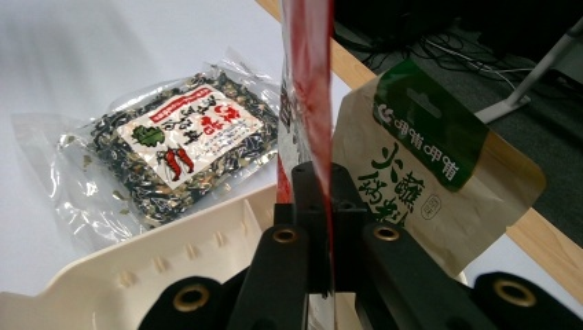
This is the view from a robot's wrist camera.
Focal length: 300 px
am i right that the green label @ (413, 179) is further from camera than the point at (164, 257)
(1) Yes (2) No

(2) No

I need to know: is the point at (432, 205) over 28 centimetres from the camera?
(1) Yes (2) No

(2) No

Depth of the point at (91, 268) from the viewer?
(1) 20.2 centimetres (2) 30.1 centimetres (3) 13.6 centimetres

(1) 20.2 centimetres

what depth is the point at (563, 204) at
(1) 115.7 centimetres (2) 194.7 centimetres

(1) 115.7 centimetres

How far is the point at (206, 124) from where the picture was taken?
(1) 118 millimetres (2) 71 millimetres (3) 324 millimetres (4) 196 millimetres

(3) 324 millimetres

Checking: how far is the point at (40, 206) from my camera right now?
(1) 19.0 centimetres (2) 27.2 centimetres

(2) 27.2 centimetres

